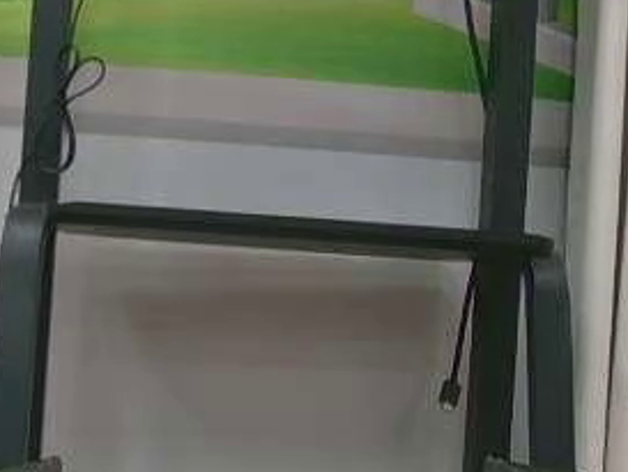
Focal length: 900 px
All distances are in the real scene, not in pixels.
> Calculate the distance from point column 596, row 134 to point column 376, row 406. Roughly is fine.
416 millimetres.
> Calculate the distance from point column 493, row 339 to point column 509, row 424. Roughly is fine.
100 millimetres.
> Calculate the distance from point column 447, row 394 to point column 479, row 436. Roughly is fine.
76 millimetres.
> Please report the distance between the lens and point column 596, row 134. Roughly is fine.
1063 millimetres.
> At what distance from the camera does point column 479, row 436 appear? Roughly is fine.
1046 millimetres.
